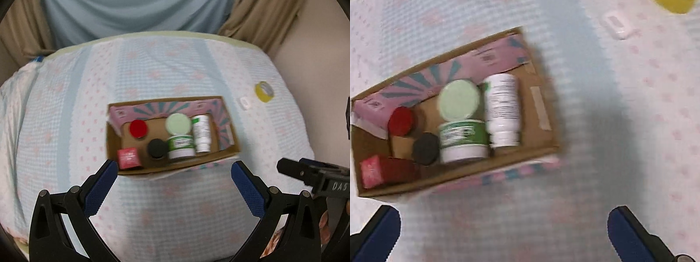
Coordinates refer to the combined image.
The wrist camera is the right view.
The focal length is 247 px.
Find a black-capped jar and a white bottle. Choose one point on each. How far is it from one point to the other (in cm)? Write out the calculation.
Black-capped jar: pixel (425, 148), depth ≈ 35.9 cm
White bottle: pixel (502, 109), depth ≈ 32.9 cm
Difference in the image plane ≈ 12.8 cm
Depth difference = 35.9 − 32.9 = 3.0 cm
Distance = √(difference in the image plane² + depth difference²) = √(12.8² + 3.0²) = 13.1 cm
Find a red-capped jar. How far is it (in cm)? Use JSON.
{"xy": [401, 120], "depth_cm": 38.5}
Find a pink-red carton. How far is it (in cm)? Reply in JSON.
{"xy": [382, 172], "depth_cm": 30.8}
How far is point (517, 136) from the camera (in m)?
0.336
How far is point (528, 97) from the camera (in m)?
0.362
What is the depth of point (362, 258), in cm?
7.0
